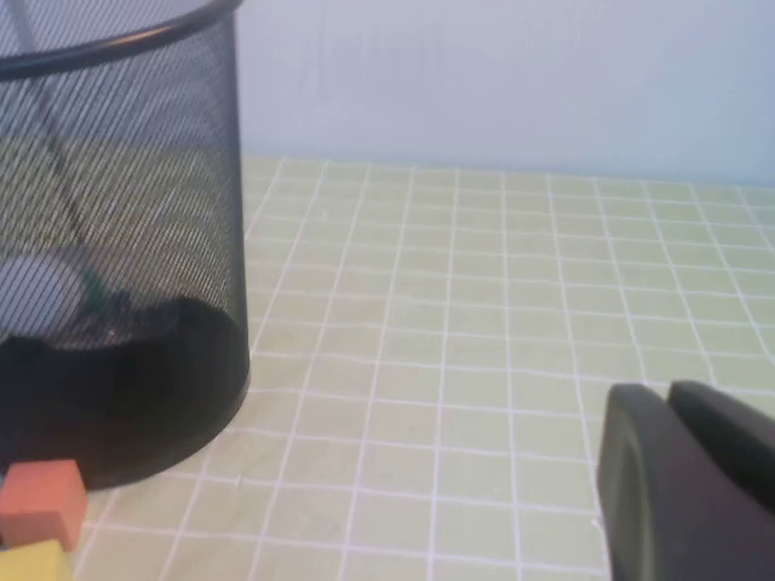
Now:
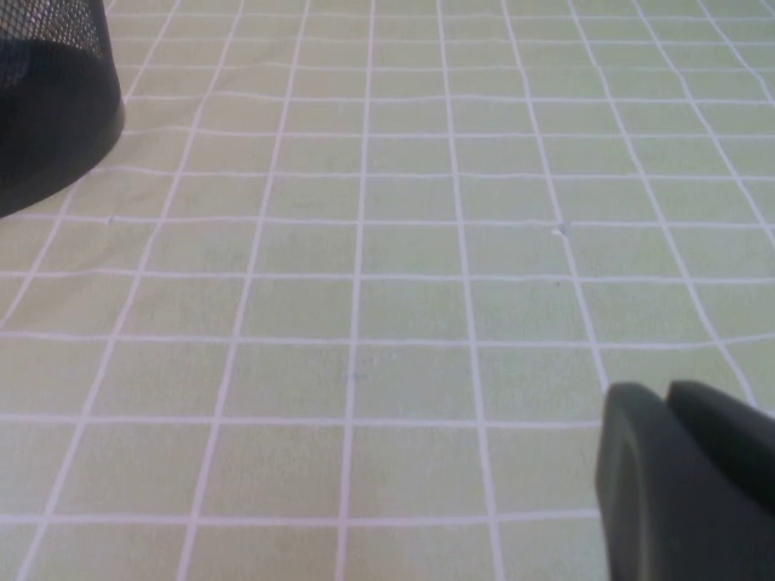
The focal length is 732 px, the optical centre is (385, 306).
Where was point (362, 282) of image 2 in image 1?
[435, 560]
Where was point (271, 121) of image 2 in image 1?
[365, 386]
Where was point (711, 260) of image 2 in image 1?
hidden
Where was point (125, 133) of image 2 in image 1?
[250, 391]
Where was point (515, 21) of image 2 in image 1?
[569, 288]
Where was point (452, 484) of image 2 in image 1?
out of view
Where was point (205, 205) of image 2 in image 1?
[311, 471]
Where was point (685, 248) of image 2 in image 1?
hidden
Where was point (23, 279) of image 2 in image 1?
[174, 537]
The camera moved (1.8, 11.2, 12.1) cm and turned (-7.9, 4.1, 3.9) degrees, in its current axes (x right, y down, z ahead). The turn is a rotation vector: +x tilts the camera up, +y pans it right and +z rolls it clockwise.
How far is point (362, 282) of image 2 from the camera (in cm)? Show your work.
In image 1: (435, 560)
Lens distortion: small
Corrected for the turn = (435, 560) rotated by (7.9, -4.1, -3.9) degrees = (395, 449)
Disparity in y = 449 - 282 = 167 px
Pixels from centre = 449 - 306 = 143 px
Depth = (focal length * move down - pixels from centre * move ahead) / disparity = (732 * 11.2 - 143 * 12.1) / 167 = (8198.4 - 1730.3) / 167 = 6468.1 / 167 = 38.7 cm
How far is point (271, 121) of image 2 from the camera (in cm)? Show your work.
In image 1: (365, 386)
Lens distortion: small
Corrected for the turn = (365, 386) rotated by (7.9, -4.1, -3.9) degrees = (315, 288)
Disparity in y = 288 - 121 = 167 px
Pixels from centre = 288 - 306 = -18 px
Depth = (focal length * move down - pixels from centre * move ahead) / disparity = (732 * 11.2 - (-18) * 12.1) / 167 = (8198.4 - (-217.8)) / 167 = 8416.2 / 167 = 50.4 cm
